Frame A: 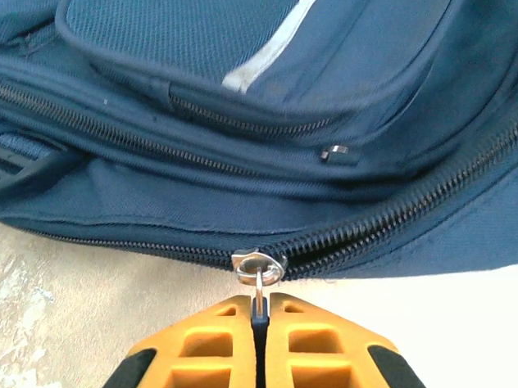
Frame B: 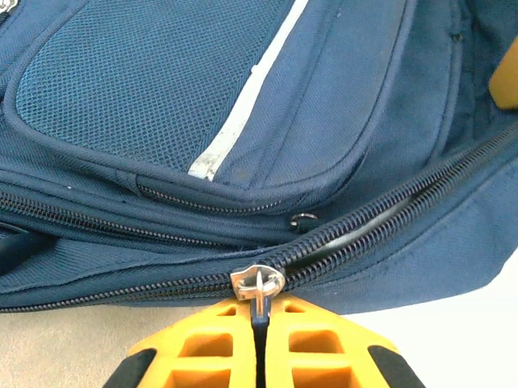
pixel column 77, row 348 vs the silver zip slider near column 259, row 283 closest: the silver zip slider near column 259, row 283
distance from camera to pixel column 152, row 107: 117 mm
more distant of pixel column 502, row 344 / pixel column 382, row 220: pixel column 502, row 344
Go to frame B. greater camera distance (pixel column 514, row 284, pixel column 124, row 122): pixel column 514, row 284
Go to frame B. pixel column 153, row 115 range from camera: 116 mm
